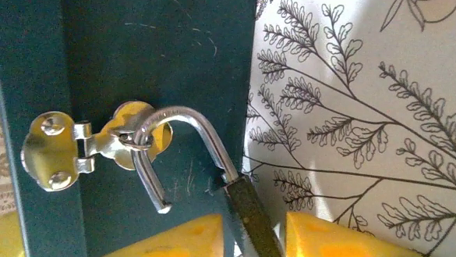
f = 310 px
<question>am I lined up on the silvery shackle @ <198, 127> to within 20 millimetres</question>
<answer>nope</answer>
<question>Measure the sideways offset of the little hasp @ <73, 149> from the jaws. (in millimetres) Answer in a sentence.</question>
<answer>Compared with the fingertips, the little hasp @ <73, 149> sits off to the side by 48 millimetres to the left.</answer>
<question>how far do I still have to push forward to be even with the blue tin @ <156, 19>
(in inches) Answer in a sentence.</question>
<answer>For the fingertips to be even with the blue tin @ <156, 19>, the arm must advance 0.9 inches.</answer>
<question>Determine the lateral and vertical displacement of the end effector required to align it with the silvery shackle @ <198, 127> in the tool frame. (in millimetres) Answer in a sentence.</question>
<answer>The sideways and vertical offset from the gripper's axis to the silvery shackle @ <198, 127> is 18 millimetres to the left and 27 millimetres up.</answer>
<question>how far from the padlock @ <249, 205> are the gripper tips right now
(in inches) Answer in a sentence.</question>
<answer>The Euclidean distance from the gripper fingertips to the padlock @ <249, 205> is 0.3 inches.</answer>
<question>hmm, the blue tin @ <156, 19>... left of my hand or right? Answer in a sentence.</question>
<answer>In the photo, the blue tin @ <156, 19> is found to the left of the gripper.</answer>
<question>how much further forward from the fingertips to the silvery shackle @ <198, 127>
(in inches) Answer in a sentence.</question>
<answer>To be level with the silvery shackle @ <198, 127>, the gripper must still advance 0.6 inches.</answer>
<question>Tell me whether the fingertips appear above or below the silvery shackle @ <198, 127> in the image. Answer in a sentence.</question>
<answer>The fingertips appear below the silvery shackle @ <198, 127> in the image.</answer>
